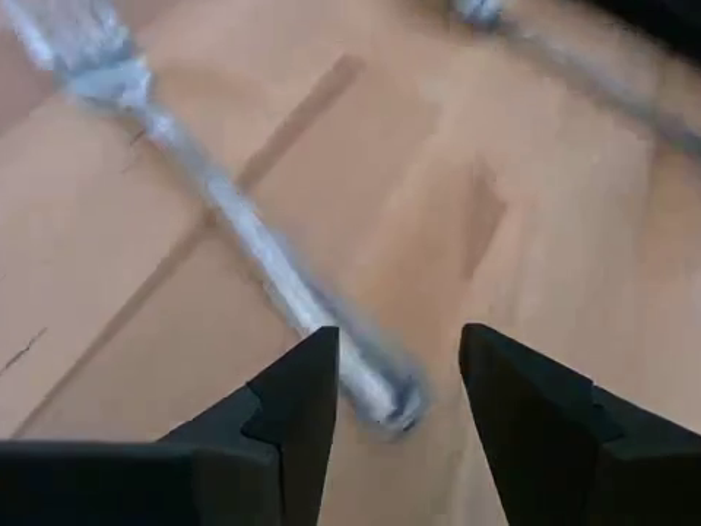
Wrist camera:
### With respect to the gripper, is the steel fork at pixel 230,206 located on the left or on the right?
left

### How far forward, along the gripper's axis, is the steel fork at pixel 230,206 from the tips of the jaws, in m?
0.038 m

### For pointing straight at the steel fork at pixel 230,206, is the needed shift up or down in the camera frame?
up

